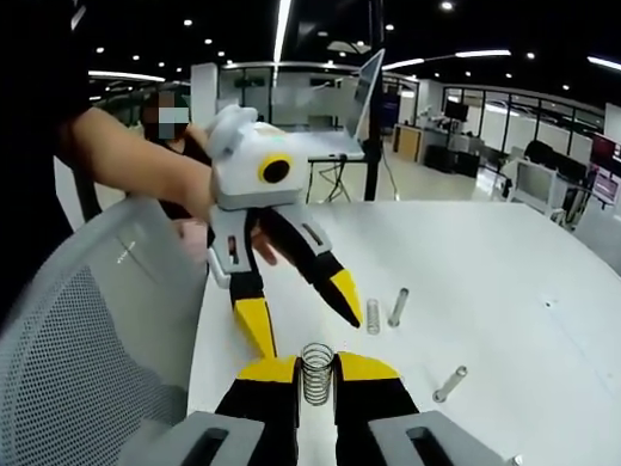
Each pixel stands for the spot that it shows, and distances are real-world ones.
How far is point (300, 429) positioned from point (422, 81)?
22.465 ft

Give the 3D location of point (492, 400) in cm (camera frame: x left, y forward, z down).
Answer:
(-21.0, 18.4, 18.9)

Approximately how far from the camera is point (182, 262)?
34.4 cm

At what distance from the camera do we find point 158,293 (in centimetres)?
27.1

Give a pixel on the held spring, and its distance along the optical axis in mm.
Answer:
(318, 373), 112 mm

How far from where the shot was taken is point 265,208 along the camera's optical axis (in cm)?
22.1

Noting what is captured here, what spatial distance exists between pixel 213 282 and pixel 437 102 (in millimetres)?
6713

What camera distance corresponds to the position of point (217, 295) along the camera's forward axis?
344mm

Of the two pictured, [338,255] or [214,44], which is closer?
[338,255]

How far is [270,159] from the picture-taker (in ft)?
0.590

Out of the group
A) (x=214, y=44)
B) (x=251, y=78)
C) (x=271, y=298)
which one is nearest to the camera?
(x=271, y=298)

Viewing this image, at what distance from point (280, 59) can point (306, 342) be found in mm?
6197

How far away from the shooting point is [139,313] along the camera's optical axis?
226 mm

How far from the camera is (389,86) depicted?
522.3 centimetres

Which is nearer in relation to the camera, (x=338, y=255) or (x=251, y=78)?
(x=338, y=255)

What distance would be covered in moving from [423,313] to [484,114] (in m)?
6.500

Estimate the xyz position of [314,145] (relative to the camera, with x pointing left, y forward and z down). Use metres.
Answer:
(-0.011, 0.605, -0.219)

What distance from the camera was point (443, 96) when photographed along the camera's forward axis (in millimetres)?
5134
